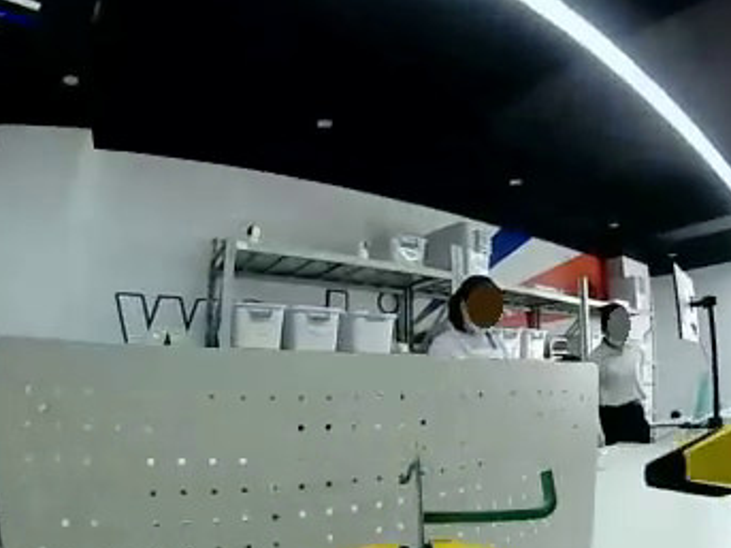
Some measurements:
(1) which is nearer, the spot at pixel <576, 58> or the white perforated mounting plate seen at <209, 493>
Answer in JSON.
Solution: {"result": "white perforated mounting plate seen at <209, 493>"}
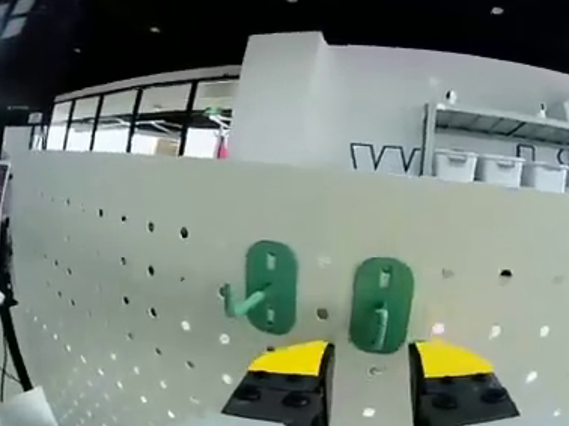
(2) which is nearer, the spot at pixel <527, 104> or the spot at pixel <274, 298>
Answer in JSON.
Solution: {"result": "spot at pixel <274, 298>"}
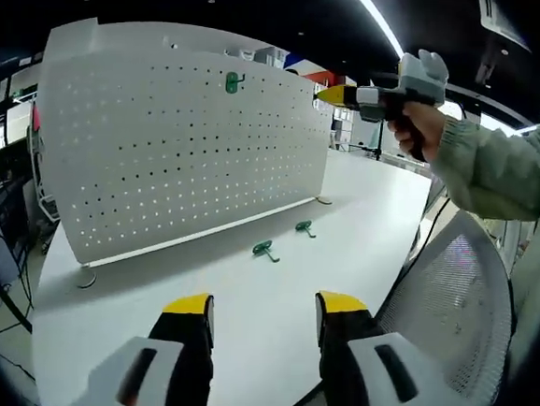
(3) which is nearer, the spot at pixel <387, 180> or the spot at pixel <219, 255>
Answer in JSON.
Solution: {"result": "spot at pixel <219, 255>"}
